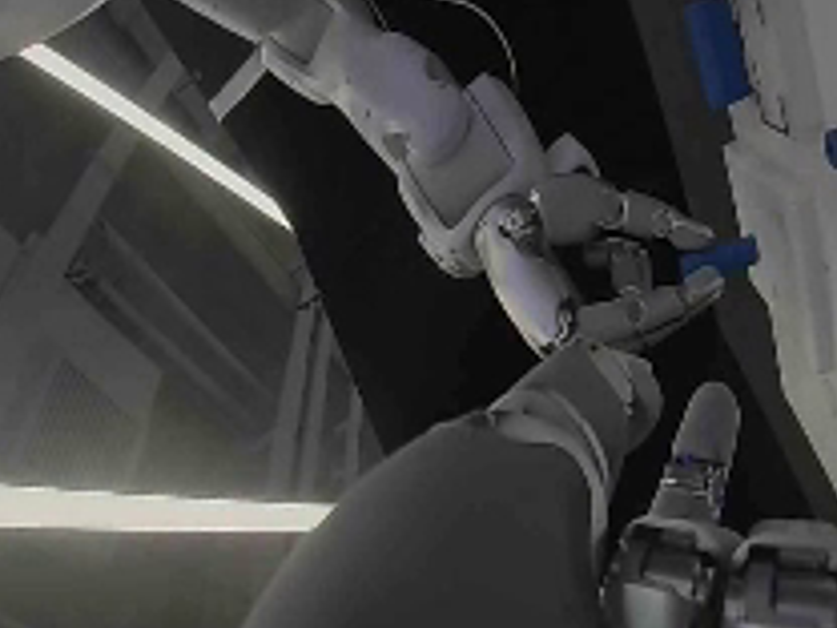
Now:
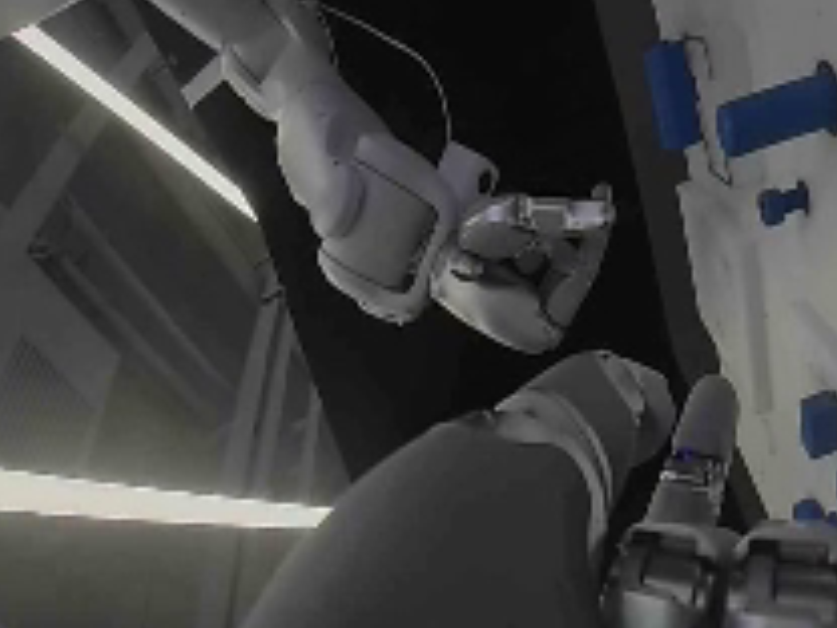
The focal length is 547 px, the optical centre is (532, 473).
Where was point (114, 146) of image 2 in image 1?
[145, 167]
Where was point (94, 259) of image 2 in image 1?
[131, 279]
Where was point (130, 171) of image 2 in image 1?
[162, 189]
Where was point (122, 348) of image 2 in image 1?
[163, 363]
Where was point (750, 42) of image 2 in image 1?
out of view
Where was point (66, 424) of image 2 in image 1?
[111, 442]
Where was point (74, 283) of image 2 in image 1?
[112, 304]
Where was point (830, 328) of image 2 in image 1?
out of view
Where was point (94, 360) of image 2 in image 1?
[136, 377]
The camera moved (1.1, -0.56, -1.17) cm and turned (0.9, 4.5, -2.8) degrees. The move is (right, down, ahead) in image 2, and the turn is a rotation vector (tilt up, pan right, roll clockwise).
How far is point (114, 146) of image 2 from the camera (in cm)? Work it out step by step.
Match in image 1: (145, 167)
Lens distortion: too large to triangulate
Depth by eye: about 254.0 cm
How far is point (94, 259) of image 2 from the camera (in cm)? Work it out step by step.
Match in image 1: (131, 279)
Lens distortion: too large to triangulate
Depth by eye: about 250.8 cm
